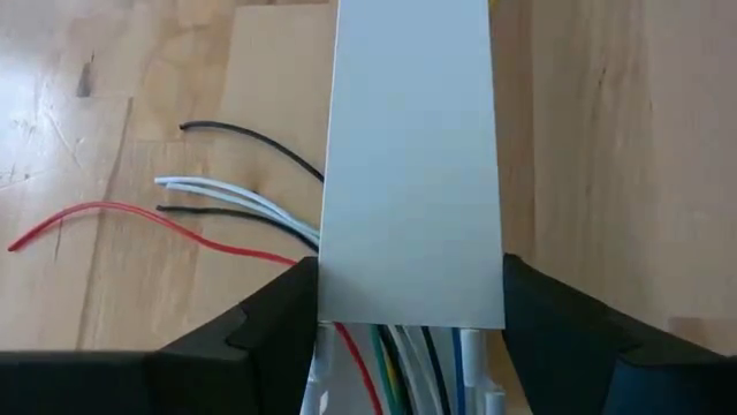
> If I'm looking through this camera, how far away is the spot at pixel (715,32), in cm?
Approximately 12.3 cm.
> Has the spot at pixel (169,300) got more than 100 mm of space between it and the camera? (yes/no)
yes
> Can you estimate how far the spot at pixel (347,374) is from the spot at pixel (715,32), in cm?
Approximately 16.7 cm.
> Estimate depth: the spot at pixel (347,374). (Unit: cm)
I'd estimate 12.5 cm.
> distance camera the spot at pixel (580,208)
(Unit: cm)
Depth: 12.1 cm.
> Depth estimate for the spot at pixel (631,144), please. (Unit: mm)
Roughly 121 mm from the viewpoint.
